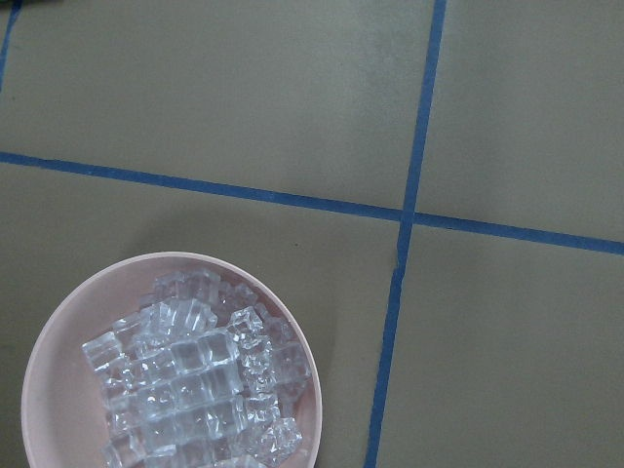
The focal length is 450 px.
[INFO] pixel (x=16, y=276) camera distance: 41.4 cm
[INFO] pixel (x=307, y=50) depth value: 40.6 cm
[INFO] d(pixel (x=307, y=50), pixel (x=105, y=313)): 28.0 cm
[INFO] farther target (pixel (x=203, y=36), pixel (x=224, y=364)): Pixel (x=203, y=36)
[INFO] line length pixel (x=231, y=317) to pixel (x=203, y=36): 26.1 cm
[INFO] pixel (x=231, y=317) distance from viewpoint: 33.6 cm
